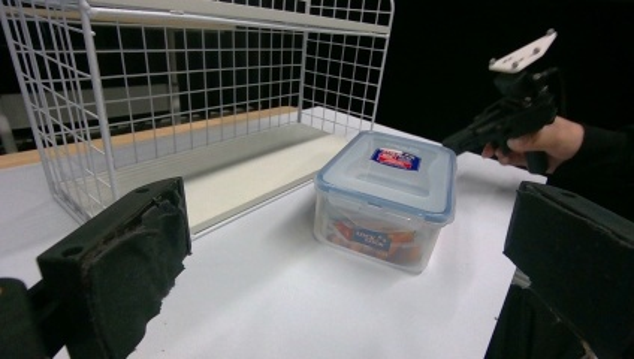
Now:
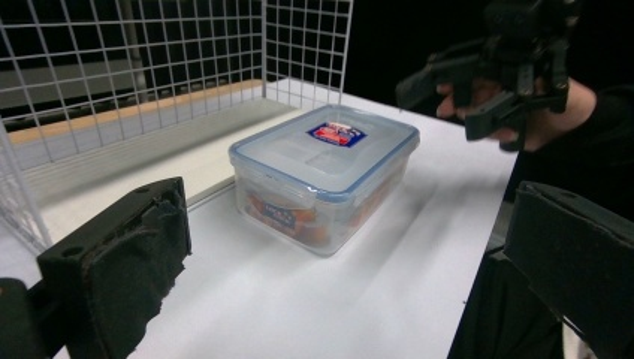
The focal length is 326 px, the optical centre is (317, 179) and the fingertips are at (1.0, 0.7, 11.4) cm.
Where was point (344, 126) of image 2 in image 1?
[396, 151]
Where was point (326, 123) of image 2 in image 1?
[379, 149]
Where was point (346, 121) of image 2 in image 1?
[393, 147]
